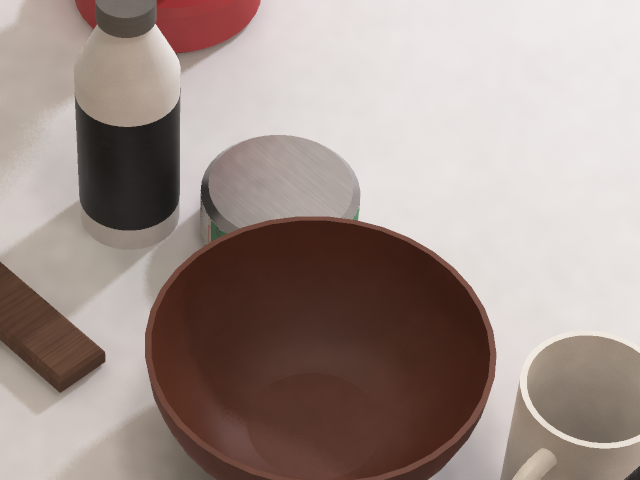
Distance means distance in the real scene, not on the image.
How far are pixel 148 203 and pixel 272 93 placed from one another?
0.14 metres

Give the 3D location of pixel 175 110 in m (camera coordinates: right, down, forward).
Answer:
(-0.074, -0.066, 1.065)

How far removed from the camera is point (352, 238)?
1053mm

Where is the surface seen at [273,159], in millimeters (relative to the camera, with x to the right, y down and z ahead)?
(-25, -43, 1120)

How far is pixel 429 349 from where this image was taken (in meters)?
1.05

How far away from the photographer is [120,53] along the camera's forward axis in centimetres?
102.9

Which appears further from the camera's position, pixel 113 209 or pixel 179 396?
pixel 113 209

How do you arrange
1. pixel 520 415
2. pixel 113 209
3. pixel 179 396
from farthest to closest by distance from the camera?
pixel 113 209, pixel 179 396, pixel 520 415

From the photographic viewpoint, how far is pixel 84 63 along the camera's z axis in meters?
1.04

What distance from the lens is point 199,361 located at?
1.04 meters

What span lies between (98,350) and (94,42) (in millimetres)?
155

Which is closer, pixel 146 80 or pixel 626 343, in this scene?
pixel 626 343

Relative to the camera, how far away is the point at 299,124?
1190 mm

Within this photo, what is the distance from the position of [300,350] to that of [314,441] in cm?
5.6

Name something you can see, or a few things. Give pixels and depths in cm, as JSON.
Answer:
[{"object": "bowl", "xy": [319, 354], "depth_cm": 106.6}]

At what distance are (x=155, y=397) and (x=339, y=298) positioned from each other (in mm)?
134

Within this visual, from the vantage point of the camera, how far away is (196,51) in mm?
1227

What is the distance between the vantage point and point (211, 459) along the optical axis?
0.95 metres
